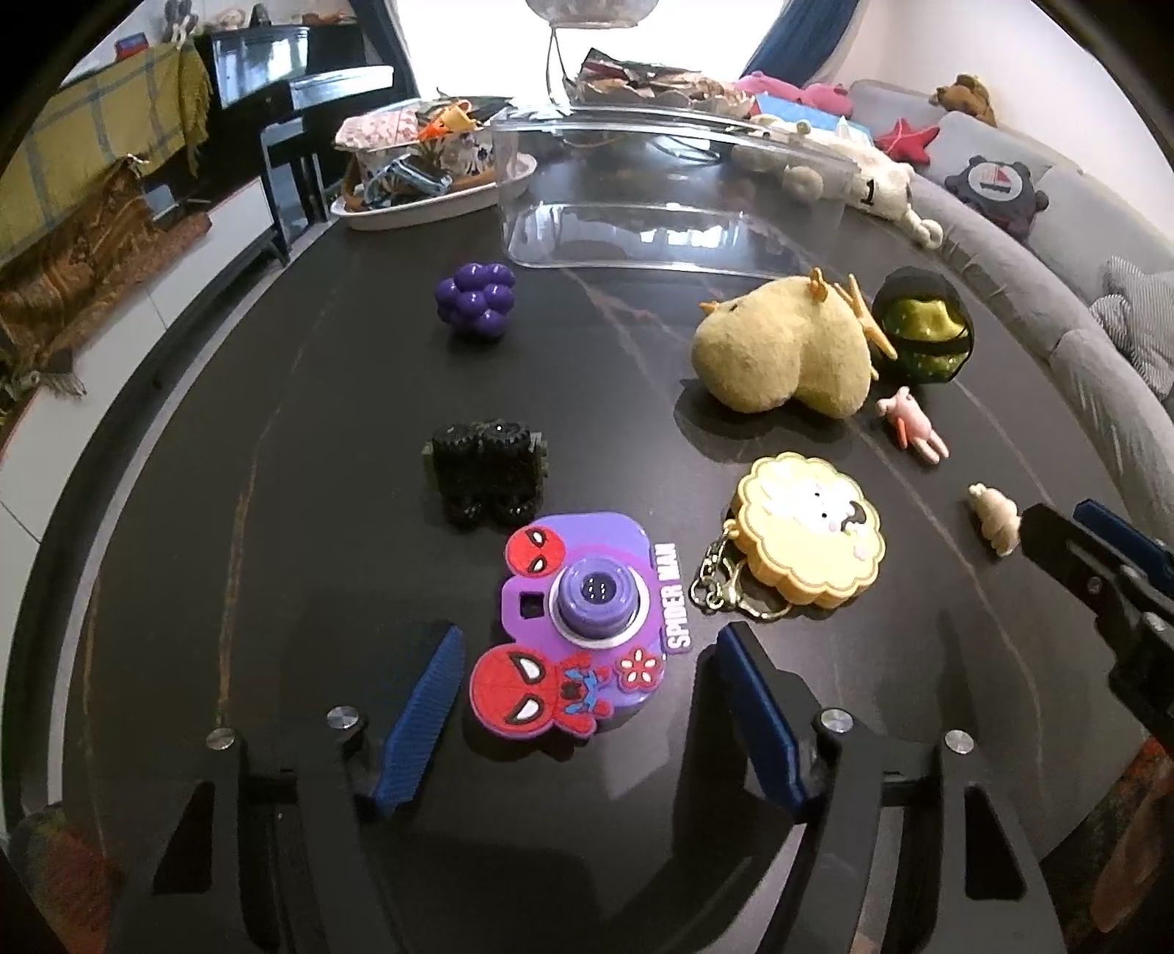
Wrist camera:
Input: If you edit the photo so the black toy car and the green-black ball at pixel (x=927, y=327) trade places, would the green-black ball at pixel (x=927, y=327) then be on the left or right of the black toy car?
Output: Left.
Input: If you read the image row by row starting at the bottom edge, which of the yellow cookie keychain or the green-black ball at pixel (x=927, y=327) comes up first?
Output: The yellow cookie keychain.
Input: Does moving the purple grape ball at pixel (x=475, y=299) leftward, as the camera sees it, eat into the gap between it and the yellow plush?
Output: No.
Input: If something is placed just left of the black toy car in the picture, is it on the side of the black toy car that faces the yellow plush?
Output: No.
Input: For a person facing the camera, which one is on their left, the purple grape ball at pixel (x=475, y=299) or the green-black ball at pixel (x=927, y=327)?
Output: The green-black ball.
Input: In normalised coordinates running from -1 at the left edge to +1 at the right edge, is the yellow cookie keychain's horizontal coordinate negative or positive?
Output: Positive.
